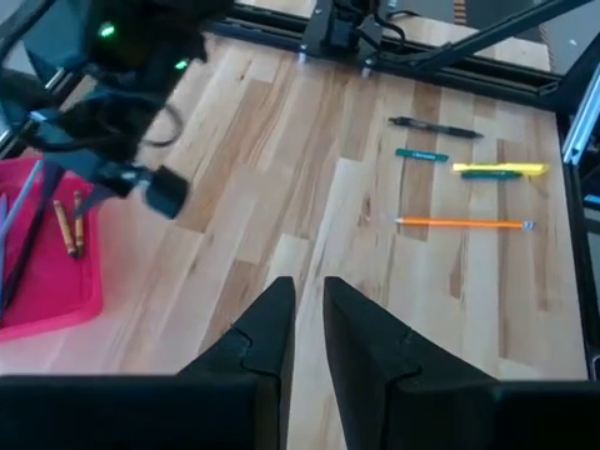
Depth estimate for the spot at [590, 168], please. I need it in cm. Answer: Close to 73.6cm.
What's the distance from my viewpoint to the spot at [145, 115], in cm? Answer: Somewhere near 34.3cm.
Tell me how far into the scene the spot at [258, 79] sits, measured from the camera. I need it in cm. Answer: I'd estimate 64.1cm.
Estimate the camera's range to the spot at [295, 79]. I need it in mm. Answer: Its depth is about 650mm.
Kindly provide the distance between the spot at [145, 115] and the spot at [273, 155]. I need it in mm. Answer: The distance is about 240mm.
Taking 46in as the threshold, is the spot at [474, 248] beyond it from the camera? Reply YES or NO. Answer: NO
